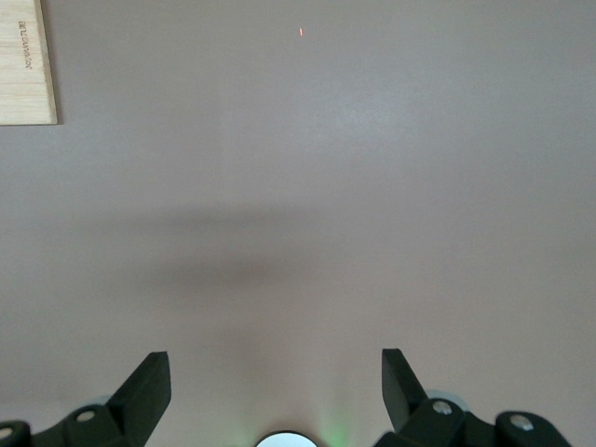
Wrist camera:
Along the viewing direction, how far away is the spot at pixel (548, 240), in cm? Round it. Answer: About 63 cm.
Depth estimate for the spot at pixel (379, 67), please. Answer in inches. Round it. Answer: About 23 in.
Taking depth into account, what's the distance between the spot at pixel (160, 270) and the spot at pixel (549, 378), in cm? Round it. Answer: About 76 cm.
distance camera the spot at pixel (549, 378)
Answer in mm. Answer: About 680 mm.
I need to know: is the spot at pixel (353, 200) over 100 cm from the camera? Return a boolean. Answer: False
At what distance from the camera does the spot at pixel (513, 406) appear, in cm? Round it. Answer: About 69 cm.
